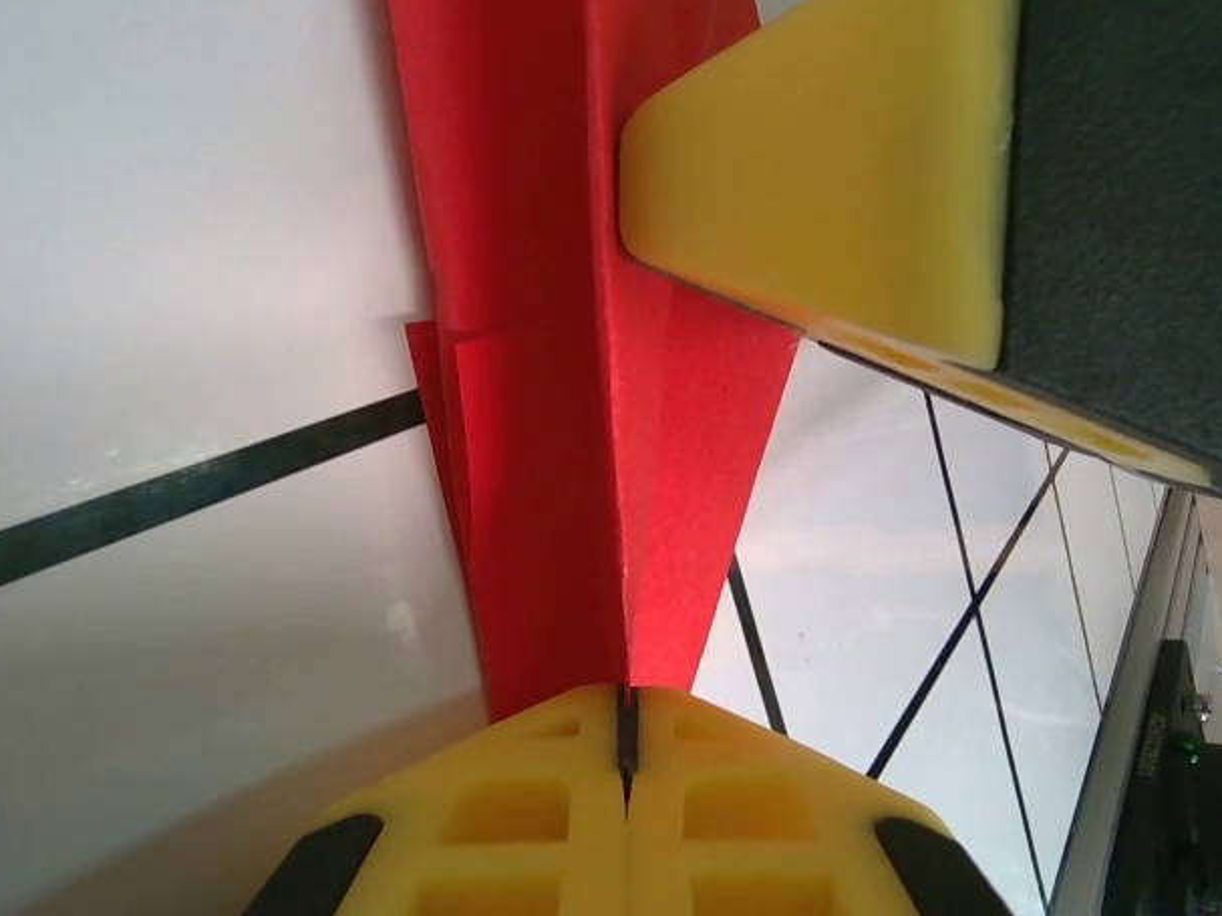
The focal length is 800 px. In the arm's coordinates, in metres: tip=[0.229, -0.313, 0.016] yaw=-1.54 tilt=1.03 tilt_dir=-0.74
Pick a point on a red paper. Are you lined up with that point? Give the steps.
Red paper: at (578, 355)
Where the gripper would land if lowered vertically: (566, 718)
Gap right in the picture ≈ -0.015 m
Gap up in the picture ≈ 0.041 m
Picture right, in the arm's axes = (cos(yaw), sin(yaw)) = (cos(-1.54), sin(-1.54)) = (0.031, -1.000)
Picture up, in the arm's axes = (-sin(yaw), cos(yaw)) = (1.000, 0.031)
Move = gap right · picture right + gap up · picture up = -0.015 · (0.031, -1.000) + 0.041 · (1.000, 0.031) = (0.041, 0.016) m
Goal = tip + move = (0.229, -0.313) + (0.041, 0.016) = (0.270, -0.297) m
Distance to move = √(0.041² + 0.016²) = 0.044 m
Lined up (within 0.02 m)? 0.044 ≥ 0.02, so no
